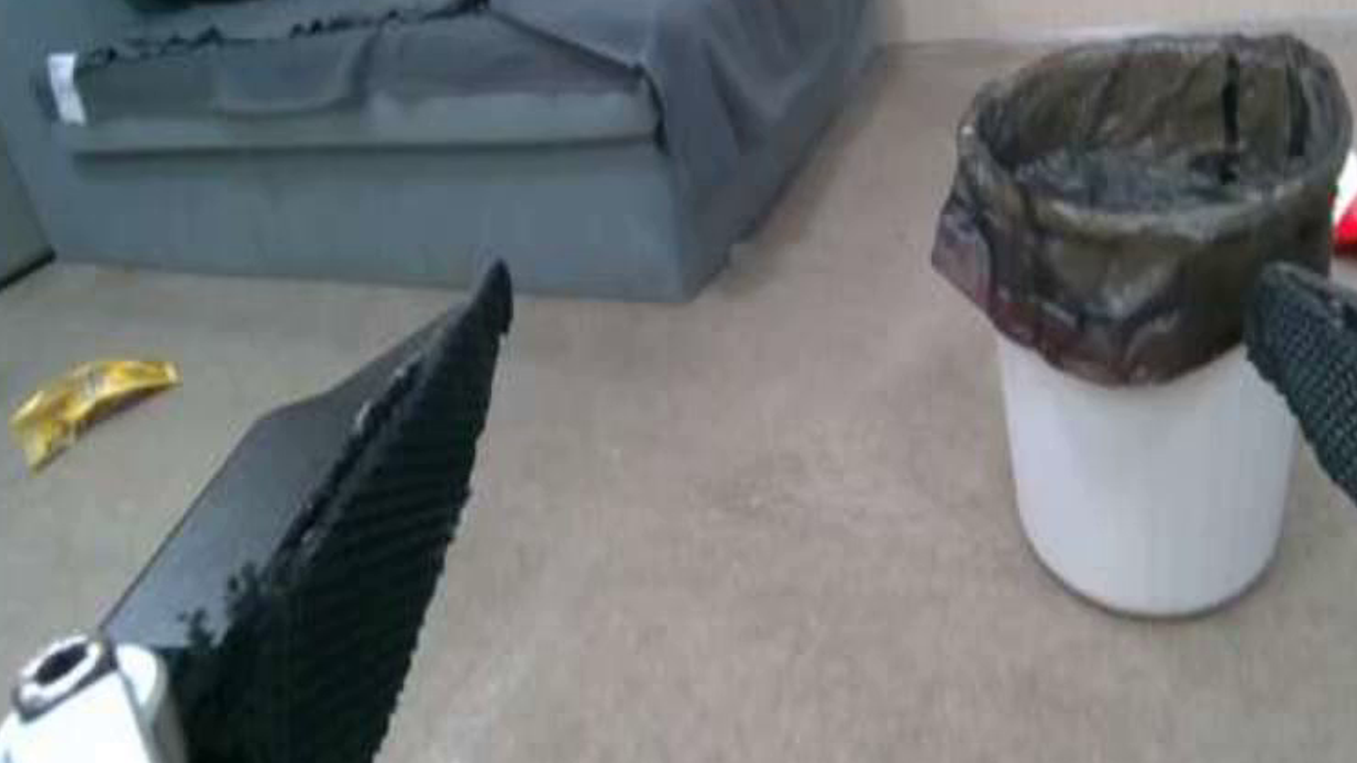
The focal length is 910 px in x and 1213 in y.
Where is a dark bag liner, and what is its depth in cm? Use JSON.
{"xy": [1071, 145], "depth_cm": 70.2}
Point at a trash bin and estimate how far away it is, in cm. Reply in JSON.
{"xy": [1158, 420], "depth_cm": 56.9}
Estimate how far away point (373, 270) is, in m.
1.327
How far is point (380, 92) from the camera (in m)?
1.138
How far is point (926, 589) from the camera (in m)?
0.688
